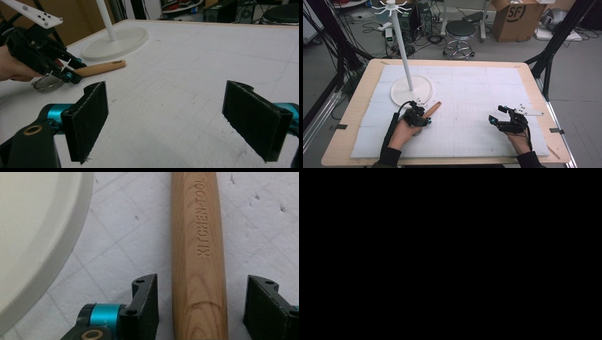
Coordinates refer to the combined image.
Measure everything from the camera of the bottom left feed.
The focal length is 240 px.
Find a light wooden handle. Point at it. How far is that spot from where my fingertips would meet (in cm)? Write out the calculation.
Where the fingertips would meet: pixel (200, 300), depth ~ 11.4 cm
Light wooden handle: pixel (197, 252), depth ~ 8.6 cm
Ahead = object depth - fingertip depth = 8.6 - 11.4 = -2.8 cm
Right of the fingertips ~ -0.3 cm
Down from the fingertips ~ -1.9 cm
Straight-line distance = sqrt(ahead**2 + right**2 + down**2) = sqrt((-2.8)**2 + (-0.3)**2 + (-1.9)**2) = 3.4 cm
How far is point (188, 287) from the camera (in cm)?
8.3
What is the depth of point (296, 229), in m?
0.12
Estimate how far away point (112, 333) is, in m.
0.07
